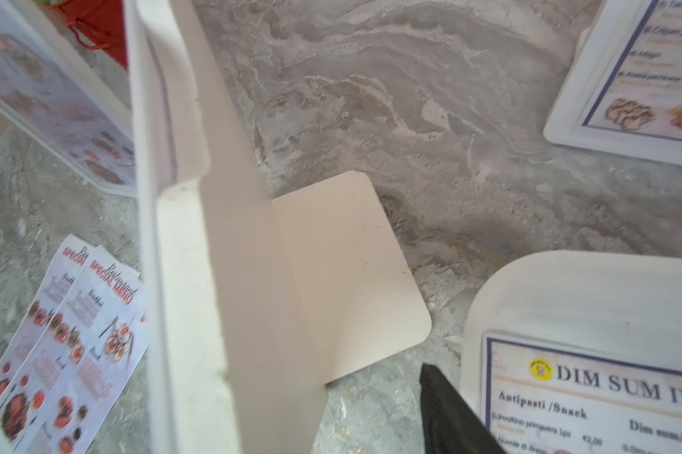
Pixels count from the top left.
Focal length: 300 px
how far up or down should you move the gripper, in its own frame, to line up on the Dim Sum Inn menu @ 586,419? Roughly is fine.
down: 10 cm
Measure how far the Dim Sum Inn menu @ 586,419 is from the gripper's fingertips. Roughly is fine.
around 19 cm
